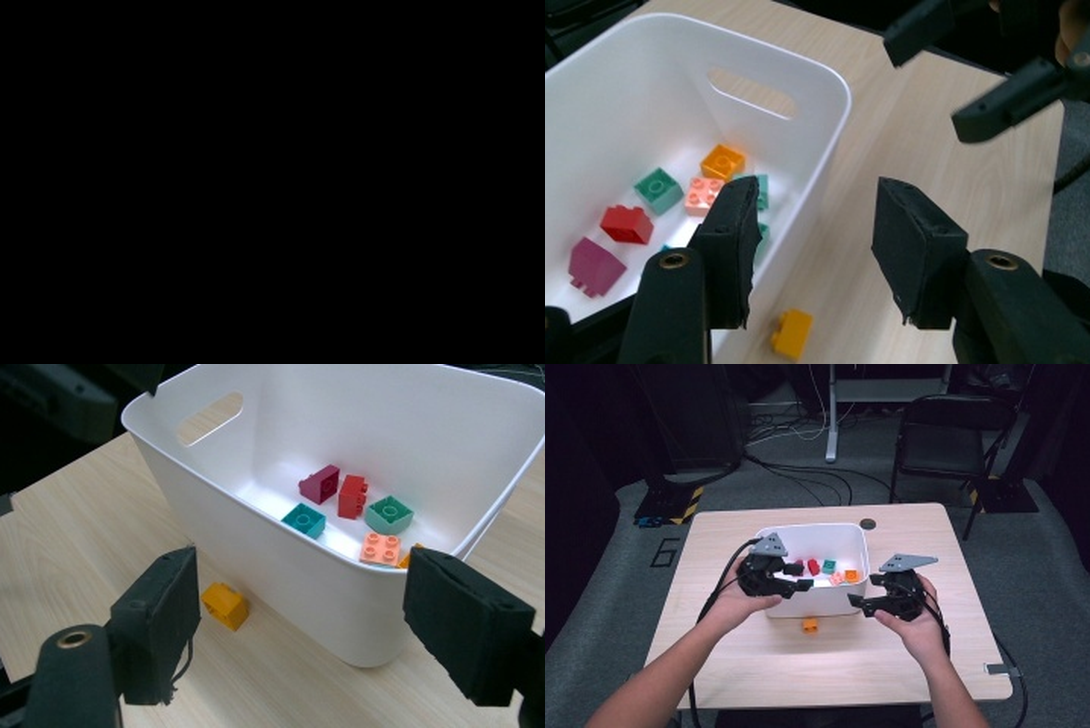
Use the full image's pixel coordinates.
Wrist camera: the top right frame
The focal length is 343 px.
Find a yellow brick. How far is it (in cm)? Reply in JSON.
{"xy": [792, 332], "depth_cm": 24.6}
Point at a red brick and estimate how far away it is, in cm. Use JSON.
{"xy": [627, 223], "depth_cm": 28.2}
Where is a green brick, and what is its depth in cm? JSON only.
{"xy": [659, 189], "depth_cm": 31.7}
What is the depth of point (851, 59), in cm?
46.5
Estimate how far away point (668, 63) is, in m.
0.285
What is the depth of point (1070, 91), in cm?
13.8
